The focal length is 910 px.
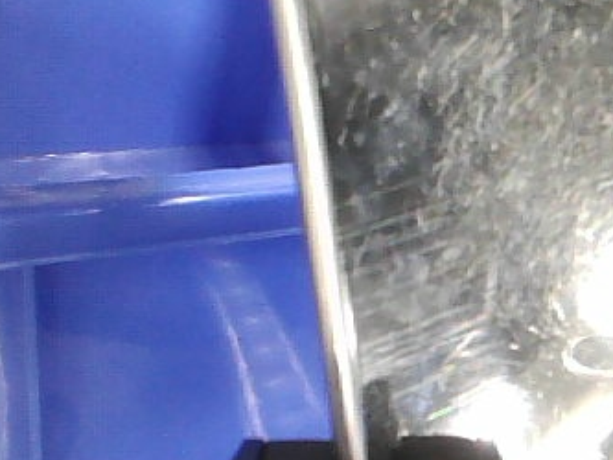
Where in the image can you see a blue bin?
(26, 201)

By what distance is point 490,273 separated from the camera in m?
0.145

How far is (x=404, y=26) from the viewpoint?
136mm

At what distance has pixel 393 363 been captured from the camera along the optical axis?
0.139m

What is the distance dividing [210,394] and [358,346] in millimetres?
213

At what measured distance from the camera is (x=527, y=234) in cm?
14.9

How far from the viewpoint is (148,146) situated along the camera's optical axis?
0.591 meters

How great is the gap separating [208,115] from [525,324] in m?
0.469

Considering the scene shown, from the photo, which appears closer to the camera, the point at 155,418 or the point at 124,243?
the point at 124,243

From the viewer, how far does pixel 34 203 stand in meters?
0.238

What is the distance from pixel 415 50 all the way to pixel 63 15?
1.354 ft

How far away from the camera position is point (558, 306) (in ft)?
0.494

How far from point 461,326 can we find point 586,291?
26mm

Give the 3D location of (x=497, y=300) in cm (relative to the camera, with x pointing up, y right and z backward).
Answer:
(-1.2, 3.1, -14.5)

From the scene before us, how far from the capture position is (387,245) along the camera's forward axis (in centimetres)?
13.9

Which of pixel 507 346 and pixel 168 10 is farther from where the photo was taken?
pixel 168 10

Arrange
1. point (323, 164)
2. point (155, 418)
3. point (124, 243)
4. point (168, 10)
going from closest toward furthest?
1. point (323, 164)
2. point (124, 243)
3. point (155, 418)
4. point (168, 10)

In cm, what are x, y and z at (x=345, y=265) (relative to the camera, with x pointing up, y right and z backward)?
(-0.5, 0.6, -13.6)
